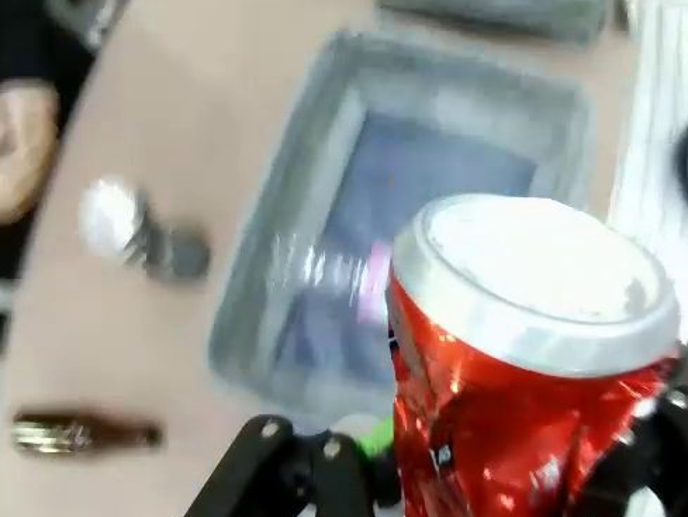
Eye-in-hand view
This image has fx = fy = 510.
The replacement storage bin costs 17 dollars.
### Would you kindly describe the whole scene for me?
A crumpled red can with a silver-coloured end is close to the camera, next to black gripper parts. Behind it, a grey bin sits on a light brownish surface, with a small brown bottle-shaped object and a silvery and dark item to its left. Part of a person's arm or hand can be seen at the left edge.

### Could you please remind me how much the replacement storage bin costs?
The replacement storage bin costs 17 dollars.

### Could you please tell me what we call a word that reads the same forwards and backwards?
A word that reads the same forwards and backwards is called a palindrome.

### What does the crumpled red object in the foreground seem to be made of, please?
It seems to be made of thin metal.

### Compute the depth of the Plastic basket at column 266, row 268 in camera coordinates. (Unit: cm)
41.1 cm

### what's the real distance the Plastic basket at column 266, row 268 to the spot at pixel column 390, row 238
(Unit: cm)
10.5 cm

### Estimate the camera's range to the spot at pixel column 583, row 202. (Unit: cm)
33.8 cm

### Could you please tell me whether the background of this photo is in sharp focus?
No, the background is quite blurry.

